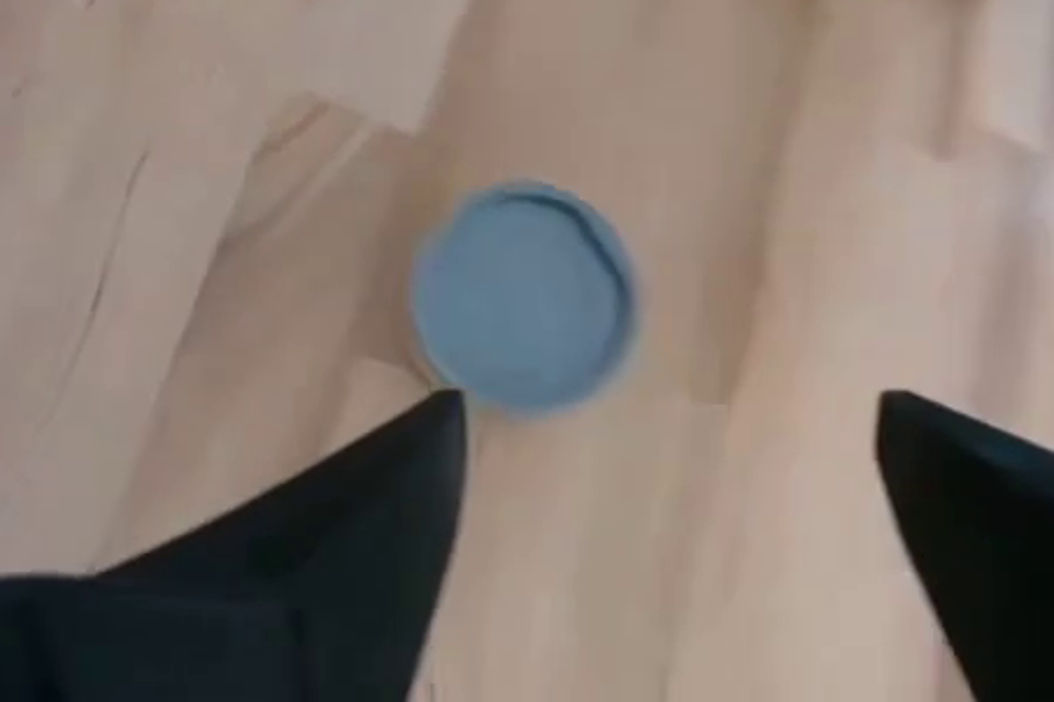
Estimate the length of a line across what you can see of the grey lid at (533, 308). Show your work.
Real size ≈ 6.2 cm
Opposite edges: (450, 225), (605, 380)
Size in pixels = √((605 - 450)² + (380 - 225)²) = 219 px
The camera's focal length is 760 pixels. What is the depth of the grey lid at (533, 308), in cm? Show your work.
Depth = focal length × real size / size in pixels = 760 × 6.2 / 219 = 21.5 cm
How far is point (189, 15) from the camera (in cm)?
24.4
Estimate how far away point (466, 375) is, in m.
0.204
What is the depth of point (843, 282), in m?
0.314
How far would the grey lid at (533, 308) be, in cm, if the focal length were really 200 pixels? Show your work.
Depth = focal length × real size / size in pixels = 200 × 6.2 / 219 = 5.7 cm
